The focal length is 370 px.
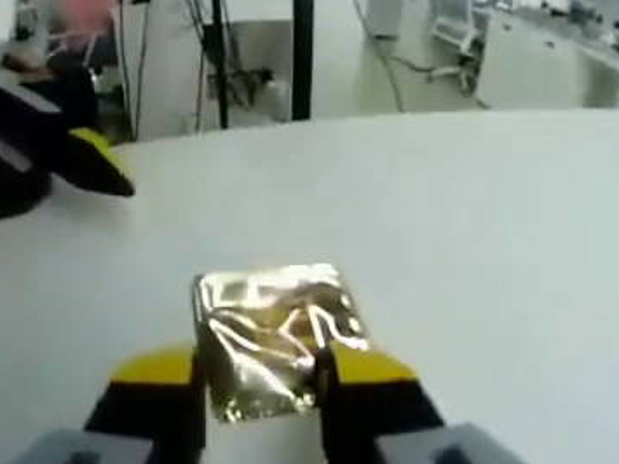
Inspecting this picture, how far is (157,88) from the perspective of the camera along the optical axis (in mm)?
1440

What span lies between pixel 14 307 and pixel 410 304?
0.589 feet

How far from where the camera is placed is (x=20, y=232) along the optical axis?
16.3cm

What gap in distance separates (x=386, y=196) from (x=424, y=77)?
133.01 inches

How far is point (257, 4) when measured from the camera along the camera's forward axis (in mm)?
1461

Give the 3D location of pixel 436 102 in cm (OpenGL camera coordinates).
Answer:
(100.4, 96.3, -257.1)

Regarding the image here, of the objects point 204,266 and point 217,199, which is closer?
point 204,266

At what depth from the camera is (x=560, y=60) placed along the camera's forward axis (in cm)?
179.9

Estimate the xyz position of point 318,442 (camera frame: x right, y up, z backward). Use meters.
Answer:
(0.005, -0.069, -0.105)

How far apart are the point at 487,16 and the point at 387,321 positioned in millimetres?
3176

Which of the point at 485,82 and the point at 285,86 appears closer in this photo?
the point at 285,86

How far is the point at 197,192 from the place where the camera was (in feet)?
0.675

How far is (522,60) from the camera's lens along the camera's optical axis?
207.1cm

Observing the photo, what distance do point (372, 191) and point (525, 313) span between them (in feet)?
0.380

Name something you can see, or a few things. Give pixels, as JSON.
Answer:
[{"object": "smooth white round table", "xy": [576, 283]}]

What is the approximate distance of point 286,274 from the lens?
157 millimetres

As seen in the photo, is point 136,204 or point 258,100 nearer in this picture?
point 136,204

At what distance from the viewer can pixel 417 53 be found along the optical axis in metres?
3.217
